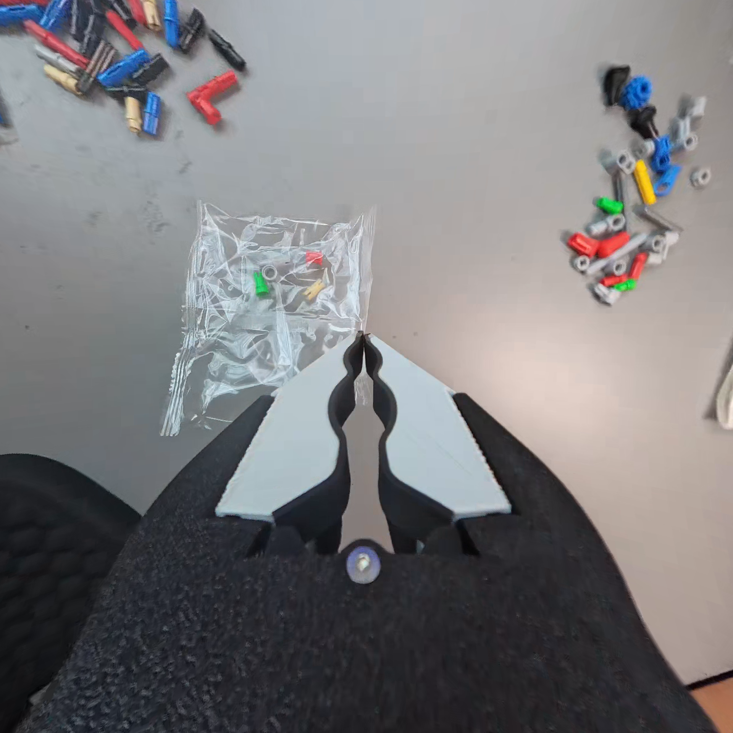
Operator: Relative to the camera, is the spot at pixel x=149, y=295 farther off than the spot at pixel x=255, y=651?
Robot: Yes.
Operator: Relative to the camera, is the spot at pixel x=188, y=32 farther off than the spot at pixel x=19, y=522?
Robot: No.
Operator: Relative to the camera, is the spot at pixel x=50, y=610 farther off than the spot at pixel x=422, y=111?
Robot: Yes.
